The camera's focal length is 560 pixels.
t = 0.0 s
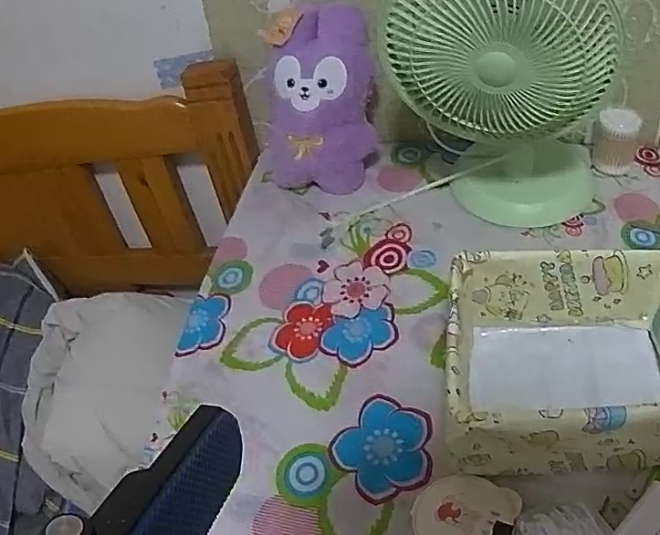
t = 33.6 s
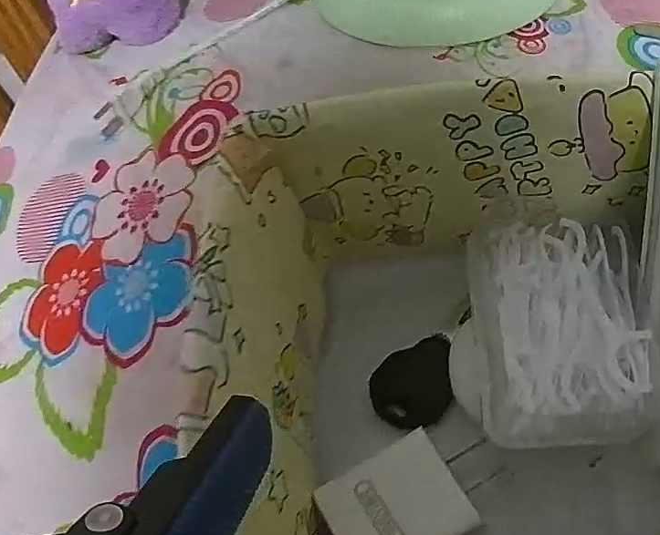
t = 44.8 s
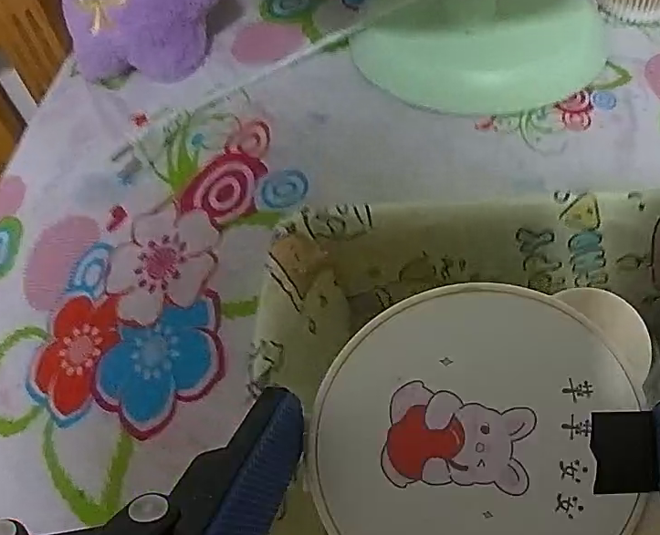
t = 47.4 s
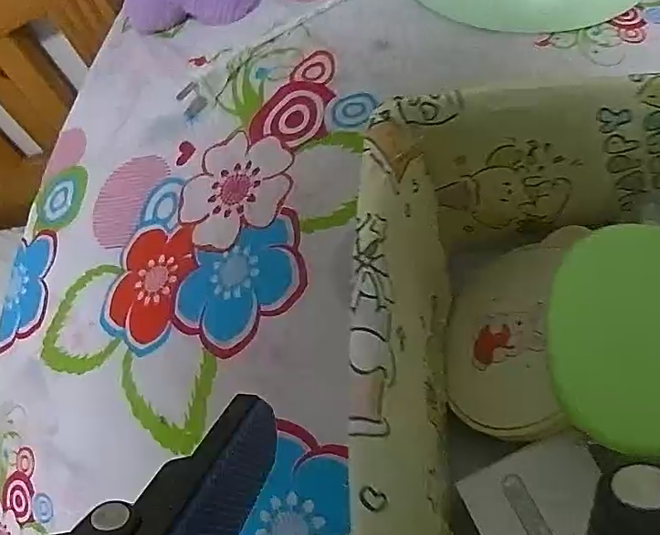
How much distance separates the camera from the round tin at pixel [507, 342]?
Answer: approximately 19.0 cm
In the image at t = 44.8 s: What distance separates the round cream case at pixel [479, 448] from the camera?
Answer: approximately 10.6 cm
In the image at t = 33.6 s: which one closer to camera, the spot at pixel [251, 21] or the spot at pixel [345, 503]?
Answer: the spot at pixel [345, 503]
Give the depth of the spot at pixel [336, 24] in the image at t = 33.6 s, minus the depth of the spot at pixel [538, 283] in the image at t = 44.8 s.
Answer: 16.9 cm
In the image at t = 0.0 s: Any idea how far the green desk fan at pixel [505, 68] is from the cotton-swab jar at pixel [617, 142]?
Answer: approximately 26.4 cm
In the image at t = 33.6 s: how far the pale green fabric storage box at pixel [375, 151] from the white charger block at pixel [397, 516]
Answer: approximately 12.0 cm
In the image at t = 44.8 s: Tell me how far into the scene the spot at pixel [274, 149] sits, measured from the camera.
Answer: approximately 32.1 cm
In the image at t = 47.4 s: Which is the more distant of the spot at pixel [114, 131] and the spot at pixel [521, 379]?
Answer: the spot at pixel [114, 131]
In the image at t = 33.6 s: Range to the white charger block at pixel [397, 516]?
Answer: approximately 16.9 cm
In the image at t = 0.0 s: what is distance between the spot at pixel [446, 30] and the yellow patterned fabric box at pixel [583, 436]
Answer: approximately 32.6 cm
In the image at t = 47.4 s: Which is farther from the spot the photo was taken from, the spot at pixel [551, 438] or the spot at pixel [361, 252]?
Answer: the spot at pixel [551, 438]
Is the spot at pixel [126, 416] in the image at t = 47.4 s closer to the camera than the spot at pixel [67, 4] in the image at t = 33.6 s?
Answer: yes
